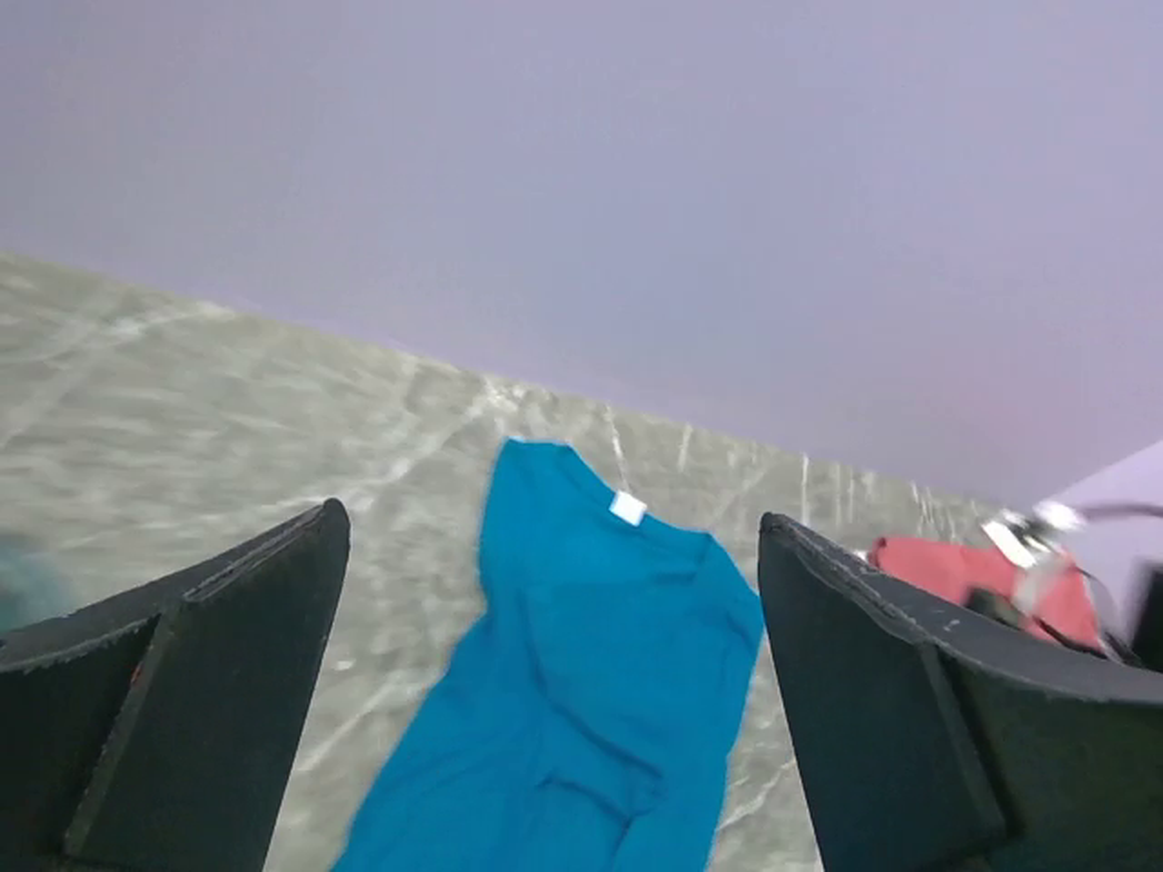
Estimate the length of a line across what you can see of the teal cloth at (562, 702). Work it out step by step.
Real size ≈ 22.1 cm
Opposite edges: (451, 658), (725, 767)
Apparent size = sqrt((725 - 451)^2 + (767 - 658)^2) = 295 px
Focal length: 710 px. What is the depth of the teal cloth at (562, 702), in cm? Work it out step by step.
Depth = focal length * real size / apparent size = 710 * 22.1 / 295 = 53.2 cm
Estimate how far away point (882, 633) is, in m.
0.088
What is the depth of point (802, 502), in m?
0.736
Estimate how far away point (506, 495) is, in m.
0.583
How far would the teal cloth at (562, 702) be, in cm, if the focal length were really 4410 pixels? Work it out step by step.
Depth = focal length * real size / apparent size = 4410 * 22.1 / 295 = 330.4 cm
